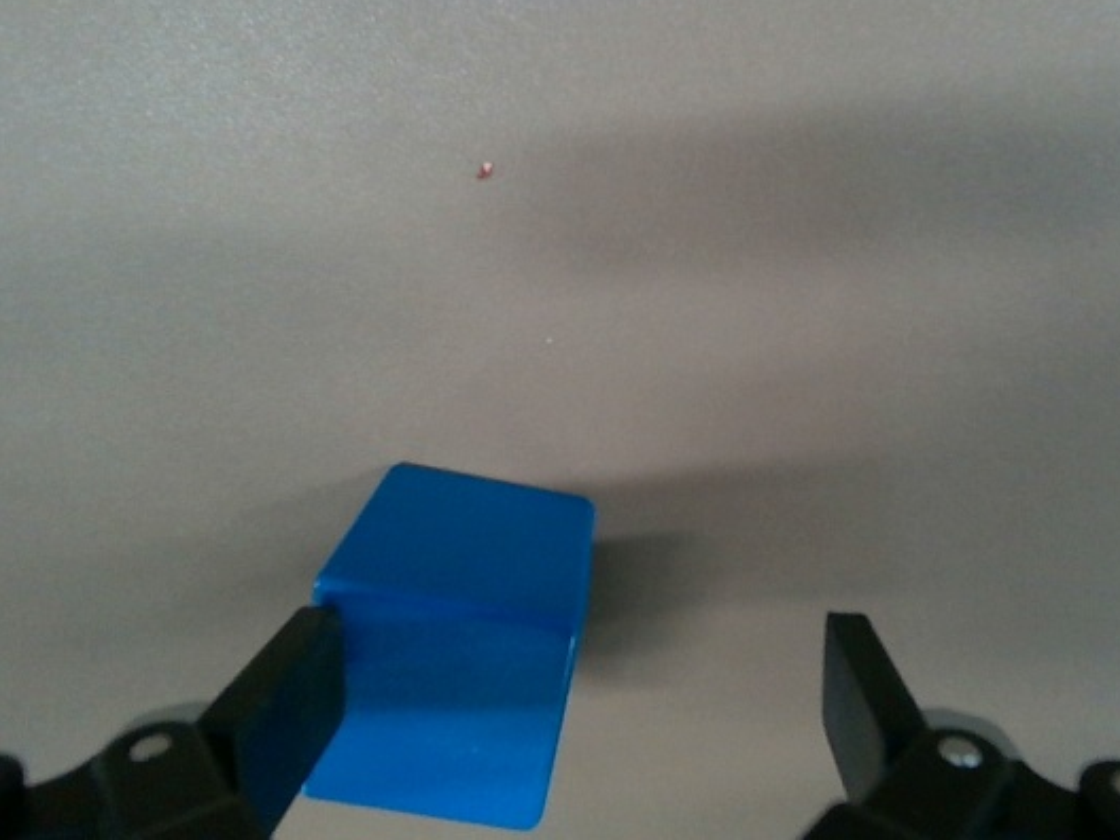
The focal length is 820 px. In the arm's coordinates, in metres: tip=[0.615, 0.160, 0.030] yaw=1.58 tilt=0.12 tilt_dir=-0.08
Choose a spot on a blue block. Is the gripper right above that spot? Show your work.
Blue block: pixel (463, 641)
Where the gripper would land: (591, 632)
Offset right in the image: about -0.023 m
Offset up in the image: about 0.005 m
Image right, in the arm's axes = (cos(yaw), sin(yaw)) = (cos(1.58), sin(1.58)) = (-0.009, 1.000)
Image up, in the arm's axes = (-sin(yaw), cos(yaw)) = (-1.000, -0.009)
Move = offset right * image right + offset up * image up = -0.023 * (-0.009, 1.000) + 0.005 * (-1.000, -0.009) = (-0.005, -0.023) m
Goal = tip + move = (0.615, 0.160) + (-0.005, -0.023) = (0.610, 0.137) m
Length of the move = sqrt((-0.005)^2 + (-0.023)^2) = 0.024 m
Lined up (within 0.02 m)? 0.024 >= 0.02, so no
